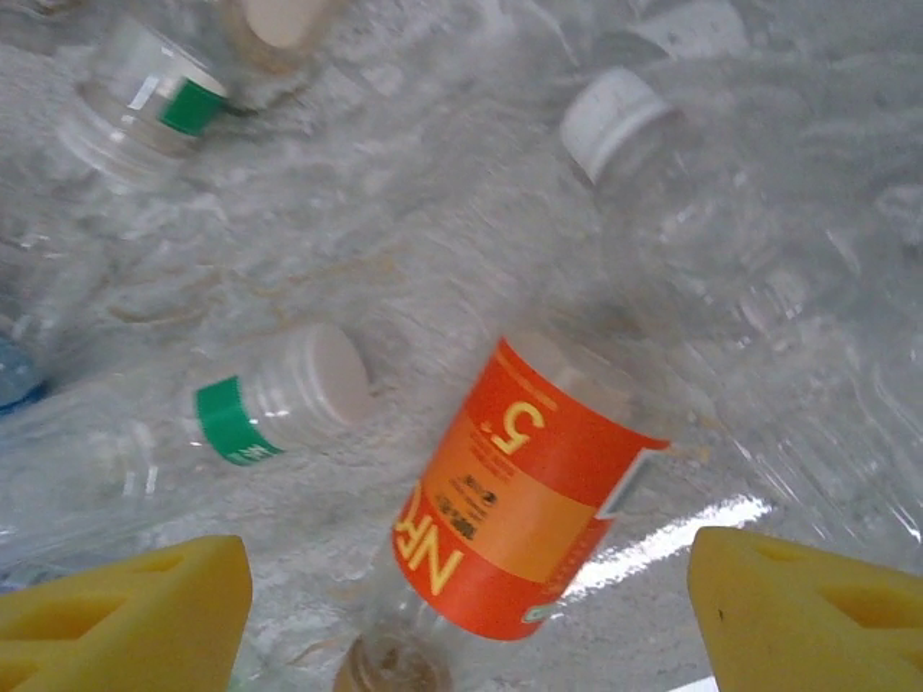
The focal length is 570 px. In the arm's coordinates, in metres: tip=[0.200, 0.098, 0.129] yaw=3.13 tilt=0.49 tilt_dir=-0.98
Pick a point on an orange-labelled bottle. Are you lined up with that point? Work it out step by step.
Orange-labelled bottle: at (518, 490)
Spot straight below the gripper: (529, 473)
Error right in the picture ≈ -0.003 m
Error up in the picture ≈ -0.005 m
Picture right, in the arm's axes = (cos(yaw), sin(yaw)) = (cos(3.13), sin(3.13)) = (-1.000, 0.012)
Picture up, in the arm's axes = (-sin(yaw), cos(yaw)) = (-0.012, -1.000)
Move = error right * picture right + error up * picture up = -0.003 * (-1.000, 0.012) + (-0.005) * (-0.012, -1.000) = (0.003, 0.005) m
Target = tip + move = (0.200, 0.098) + (0.003, 0.005) = (0.203, 0.103) m
Distance to move = sqrt(0.003^2 + 0.005^2) = 0.006 m
Lined up (within 0.02 m)? 0.006 < 0.02, so yes
